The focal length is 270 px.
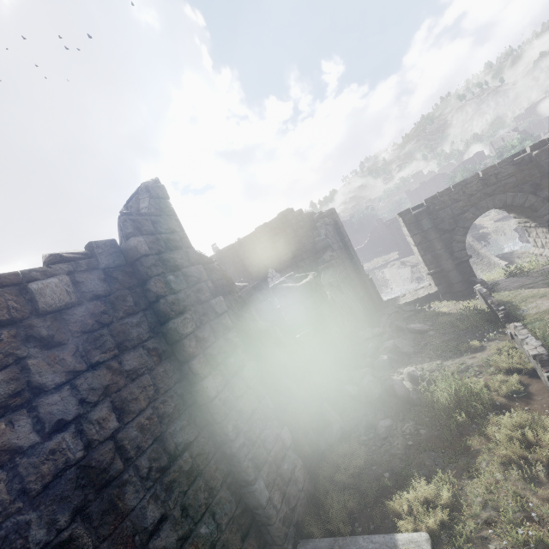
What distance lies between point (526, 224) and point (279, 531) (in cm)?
1865

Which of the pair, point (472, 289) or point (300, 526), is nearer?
point (300, 526)

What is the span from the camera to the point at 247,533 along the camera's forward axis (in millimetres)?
4152

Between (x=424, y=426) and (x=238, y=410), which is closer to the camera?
(x=238, y=410)

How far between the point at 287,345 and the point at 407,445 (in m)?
3.31

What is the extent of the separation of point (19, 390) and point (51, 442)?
623mm

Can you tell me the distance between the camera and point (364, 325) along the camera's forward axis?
1405 centimetres

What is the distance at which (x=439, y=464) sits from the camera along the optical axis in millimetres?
4828

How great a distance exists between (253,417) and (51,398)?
3005 millimetres

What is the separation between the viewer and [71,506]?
278cm

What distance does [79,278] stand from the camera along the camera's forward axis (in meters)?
3.71

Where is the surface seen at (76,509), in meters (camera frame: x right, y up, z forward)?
(-2.02, -2.39, 2.80)

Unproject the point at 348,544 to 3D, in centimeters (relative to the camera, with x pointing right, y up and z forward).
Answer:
(109, -397, 404)

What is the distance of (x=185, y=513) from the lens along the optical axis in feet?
11.8

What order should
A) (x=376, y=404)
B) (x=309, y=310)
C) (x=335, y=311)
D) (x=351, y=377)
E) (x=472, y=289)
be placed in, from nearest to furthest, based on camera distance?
(x=376, y=404), (x=351, y=377), (x=309, y=310), (x=335, y=311), (x=472, y=289)

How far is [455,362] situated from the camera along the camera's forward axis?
7.83 meters

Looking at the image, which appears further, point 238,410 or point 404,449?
point 404,449

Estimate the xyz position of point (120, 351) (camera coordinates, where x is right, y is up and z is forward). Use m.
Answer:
(-2.12, -1.06, 3.78)

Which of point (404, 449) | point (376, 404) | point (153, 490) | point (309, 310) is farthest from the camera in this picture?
point (309, 310)

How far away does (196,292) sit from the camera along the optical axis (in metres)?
4.99

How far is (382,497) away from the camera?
4.71 meters

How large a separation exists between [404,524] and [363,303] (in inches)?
509

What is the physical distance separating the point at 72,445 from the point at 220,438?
6.76ft
